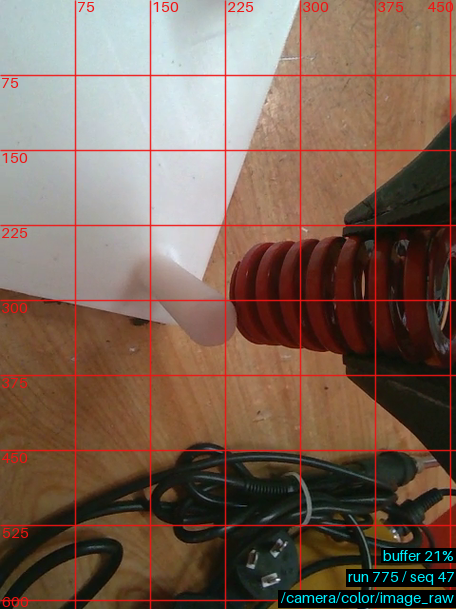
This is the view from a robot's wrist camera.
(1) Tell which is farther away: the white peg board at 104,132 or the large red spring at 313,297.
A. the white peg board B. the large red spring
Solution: A. the white peg board
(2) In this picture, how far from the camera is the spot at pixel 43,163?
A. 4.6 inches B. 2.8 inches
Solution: A. 4.6 inches
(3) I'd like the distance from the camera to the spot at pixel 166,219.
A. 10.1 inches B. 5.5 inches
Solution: B. 5.5 inches
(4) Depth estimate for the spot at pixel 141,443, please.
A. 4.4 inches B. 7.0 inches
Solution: B. 7.0 inches
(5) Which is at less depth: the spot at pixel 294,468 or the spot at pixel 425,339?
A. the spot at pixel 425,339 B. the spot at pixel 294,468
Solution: A. the spot at pixel 425,339
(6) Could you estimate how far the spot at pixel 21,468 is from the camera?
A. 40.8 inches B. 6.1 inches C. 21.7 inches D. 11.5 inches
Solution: B. 6.1 inches
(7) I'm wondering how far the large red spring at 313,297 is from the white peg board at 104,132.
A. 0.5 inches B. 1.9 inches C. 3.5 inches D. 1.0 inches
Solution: C. 3.5 inches
